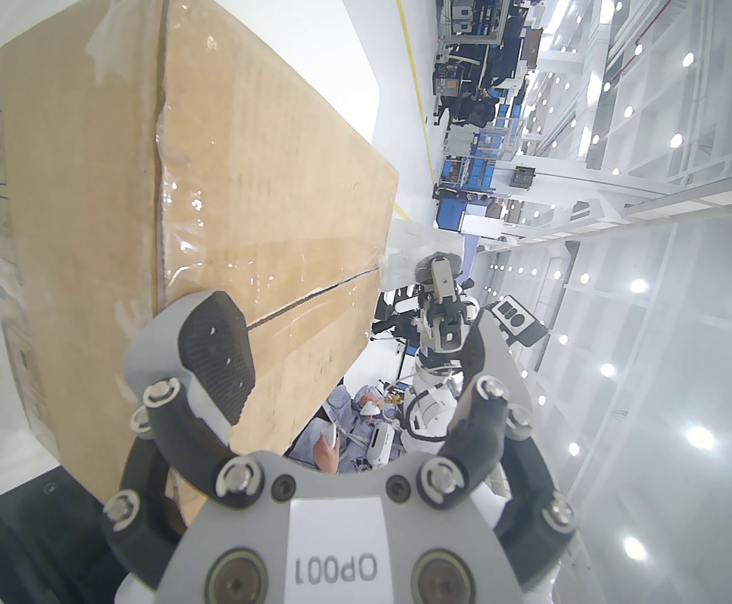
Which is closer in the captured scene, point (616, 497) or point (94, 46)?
point (94, 46)

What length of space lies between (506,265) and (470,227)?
1.608m

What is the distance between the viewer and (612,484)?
453.7 centimetres

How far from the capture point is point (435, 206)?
795.8 cm

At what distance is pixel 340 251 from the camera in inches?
8.66

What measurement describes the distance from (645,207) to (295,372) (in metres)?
6.910

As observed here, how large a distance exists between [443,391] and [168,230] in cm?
38.3

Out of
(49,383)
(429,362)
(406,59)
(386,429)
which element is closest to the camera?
(49,383)

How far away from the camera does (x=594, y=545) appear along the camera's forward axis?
4.591m

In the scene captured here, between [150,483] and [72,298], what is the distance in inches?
2.80

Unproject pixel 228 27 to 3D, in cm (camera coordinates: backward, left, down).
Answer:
(-8.0, 3.8, -8.5)

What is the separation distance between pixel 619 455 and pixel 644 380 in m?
1.448

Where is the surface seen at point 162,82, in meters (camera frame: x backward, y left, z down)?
(-0.067, 0.048, -0.056)

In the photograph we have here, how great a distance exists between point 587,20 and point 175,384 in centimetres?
838.2

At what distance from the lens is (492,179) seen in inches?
280.63

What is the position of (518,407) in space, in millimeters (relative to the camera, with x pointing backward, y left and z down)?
(-76, -48, 31)

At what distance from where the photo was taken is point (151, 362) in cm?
7.5

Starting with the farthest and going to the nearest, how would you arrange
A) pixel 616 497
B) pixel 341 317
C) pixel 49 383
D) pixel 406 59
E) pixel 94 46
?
1. pixel 616 497
2. pixel 406 59
3. pixel 341 317
4. pixel 49 383
5. pixel 94 46

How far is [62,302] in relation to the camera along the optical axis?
95 mm

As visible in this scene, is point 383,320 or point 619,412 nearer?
point 383,320

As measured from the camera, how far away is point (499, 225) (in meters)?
7.544

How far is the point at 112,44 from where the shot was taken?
0.216 feet

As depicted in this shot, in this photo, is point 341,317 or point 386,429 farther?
point 386,429
